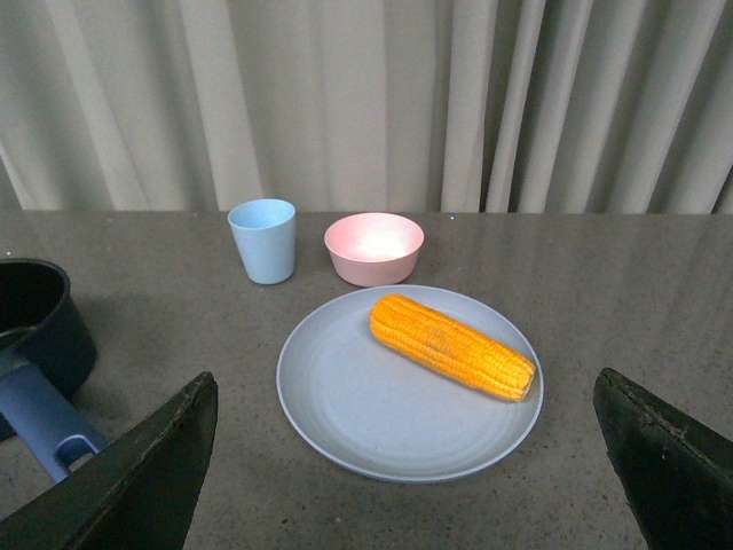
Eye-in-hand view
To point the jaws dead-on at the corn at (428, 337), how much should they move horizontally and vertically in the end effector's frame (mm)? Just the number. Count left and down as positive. [-45, 173]
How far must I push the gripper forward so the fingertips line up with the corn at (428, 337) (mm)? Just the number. 245
